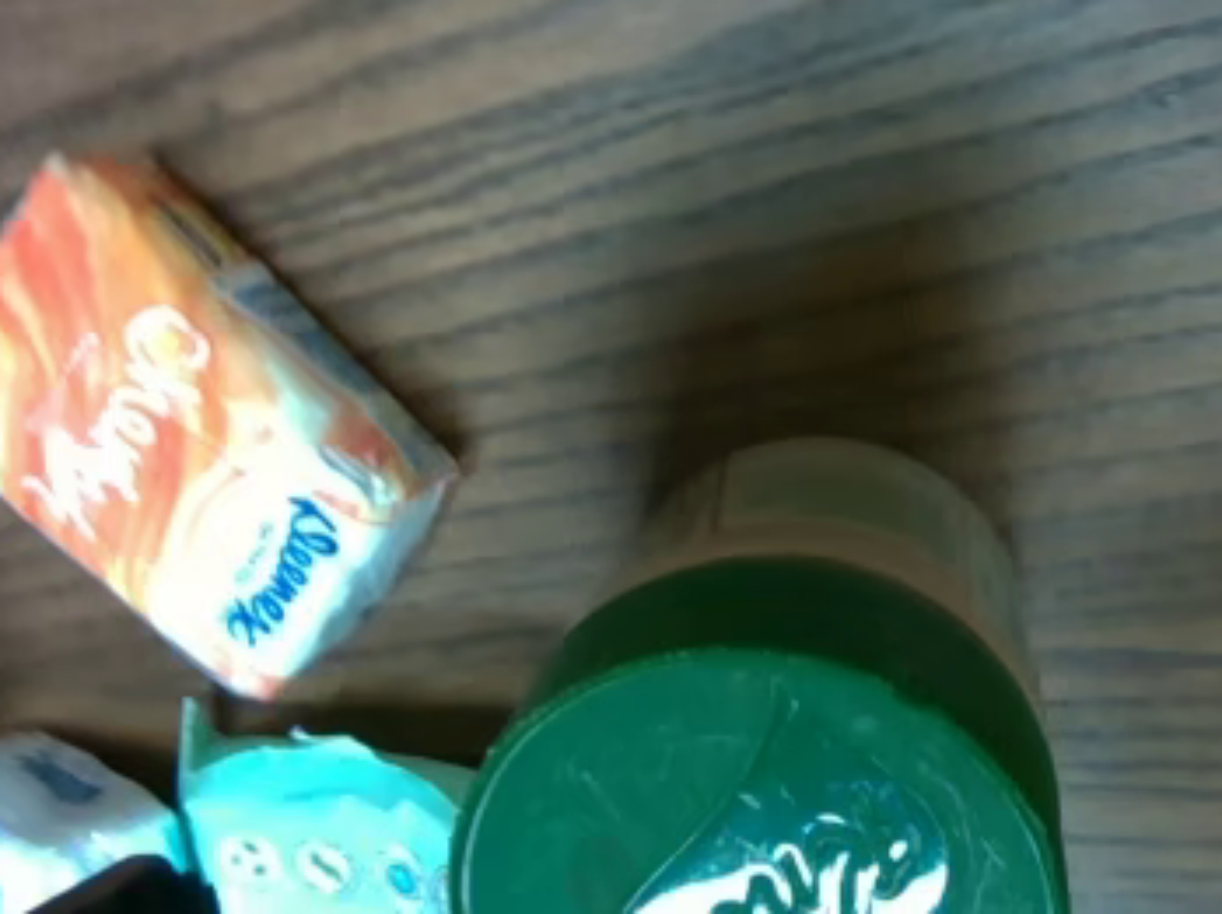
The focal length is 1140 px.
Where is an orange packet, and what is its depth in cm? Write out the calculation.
Location: (131, 379)
Edges: (69, 551), (286, 294)
Apparent size = √((286 - 69)² + (551 - 294)²) = 336 px
Actual size ≈ 5.3 cm
Depth = focal length · actual size / apparent size = 1140 · 5.3 / 336 = 18.0 cm
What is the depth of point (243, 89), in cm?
18.1
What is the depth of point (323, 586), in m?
0.18
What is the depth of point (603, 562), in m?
0.20
